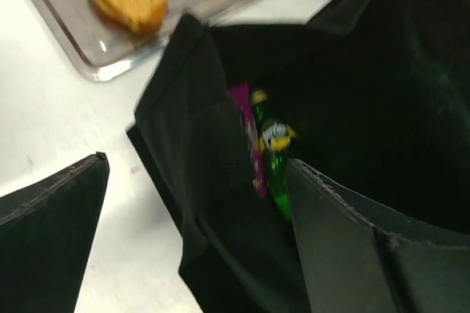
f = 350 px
Q1. How far is the fingertip position from the black tote at (381, 77)? Report lengths in inches.
A1. 9.3

Q2. gripper pushed 5.8 inches where it points... still short of the bottle at (275, 132)? True or false?
A2. True.

Q3. L/R offset to the bottle at (275, 132) from the tips? Report lengths in inches.
A3. right 3.6

